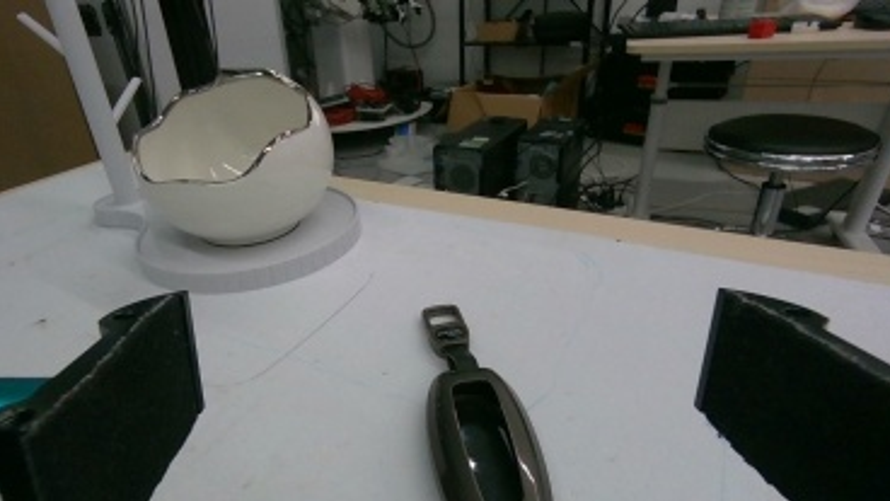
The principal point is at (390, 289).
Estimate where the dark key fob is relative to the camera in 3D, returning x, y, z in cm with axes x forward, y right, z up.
[19.7, 3.7, -6.6]
